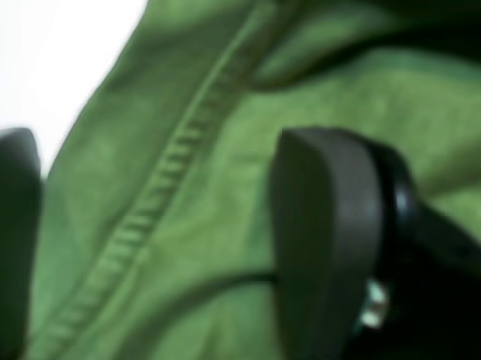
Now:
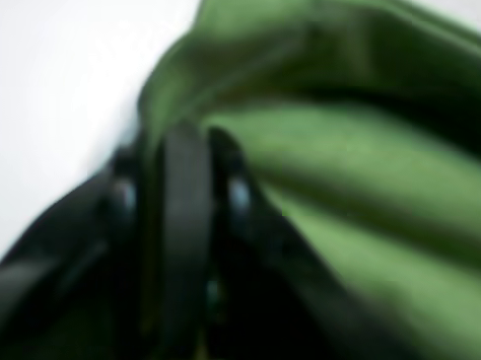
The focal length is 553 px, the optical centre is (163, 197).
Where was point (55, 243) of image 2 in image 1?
on the gripper
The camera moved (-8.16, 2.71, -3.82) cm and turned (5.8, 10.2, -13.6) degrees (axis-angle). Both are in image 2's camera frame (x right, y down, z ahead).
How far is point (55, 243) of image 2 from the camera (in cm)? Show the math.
In image 1: it moves with the camera, so can't triangulate
Estimated depth: about 8.7 cm
